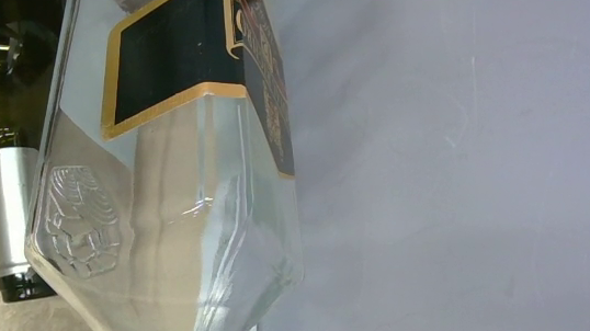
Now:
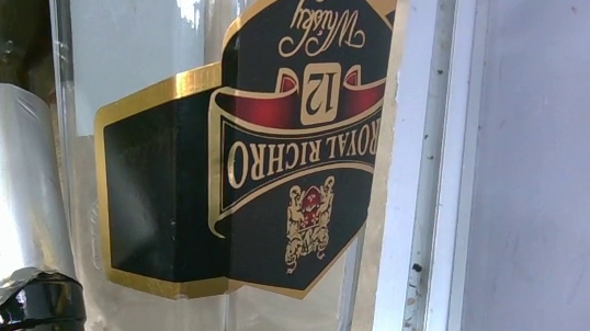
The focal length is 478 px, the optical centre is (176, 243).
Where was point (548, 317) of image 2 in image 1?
[298, 157]
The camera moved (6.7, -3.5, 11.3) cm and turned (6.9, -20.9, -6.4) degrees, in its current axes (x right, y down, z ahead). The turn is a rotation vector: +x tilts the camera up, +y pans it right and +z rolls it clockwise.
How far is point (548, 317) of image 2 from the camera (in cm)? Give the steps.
Same point in image 1: (298, 157)
Lens distortion: too large to triangulate
Estimated depth ≈ 18.4 cm
